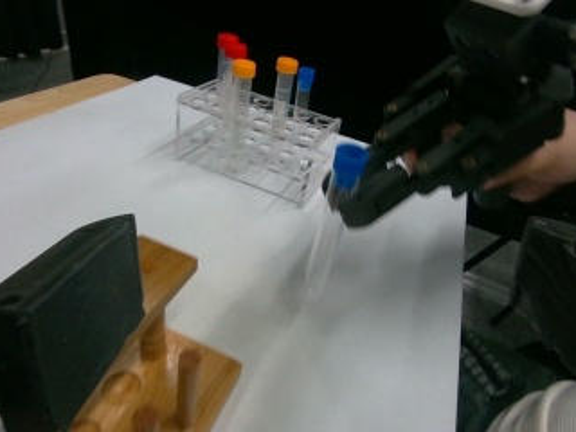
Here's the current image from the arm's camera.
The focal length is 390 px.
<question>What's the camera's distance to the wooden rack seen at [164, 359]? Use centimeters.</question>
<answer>23cm</answer>
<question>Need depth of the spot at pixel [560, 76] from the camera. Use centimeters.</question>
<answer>20cm</answer>
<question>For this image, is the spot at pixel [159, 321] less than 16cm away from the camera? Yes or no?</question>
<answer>No</answer>
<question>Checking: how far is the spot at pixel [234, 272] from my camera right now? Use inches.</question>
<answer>12in</answer>
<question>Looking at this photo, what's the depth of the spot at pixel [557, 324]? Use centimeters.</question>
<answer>8cm</answer>
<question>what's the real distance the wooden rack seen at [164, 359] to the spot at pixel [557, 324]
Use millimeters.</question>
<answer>204mm</answer>
